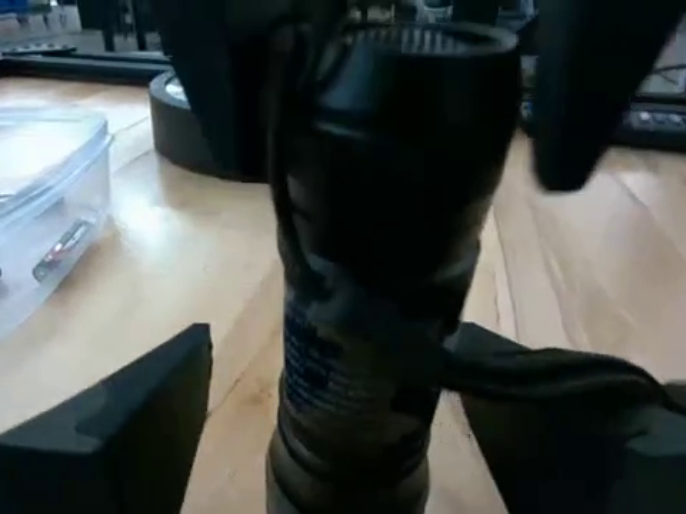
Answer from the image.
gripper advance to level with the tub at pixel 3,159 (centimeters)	21.7
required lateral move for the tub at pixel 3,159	left
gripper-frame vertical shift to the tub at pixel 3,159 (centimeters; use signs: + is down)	-1.5
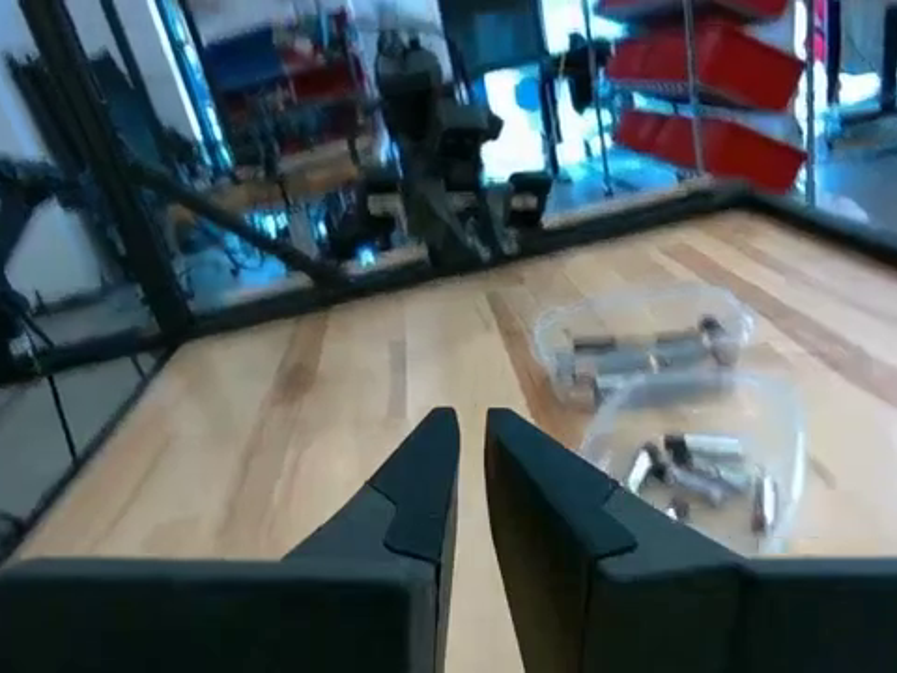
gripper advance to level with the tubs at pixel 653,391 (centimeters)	28.5
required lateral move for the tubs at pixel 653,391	right
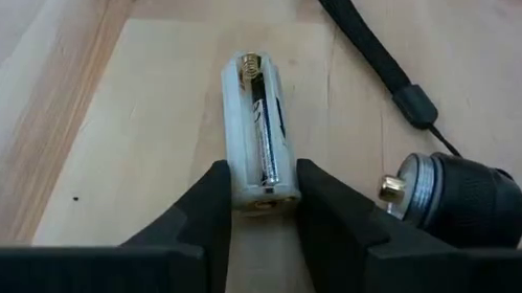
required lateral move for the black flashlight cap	right
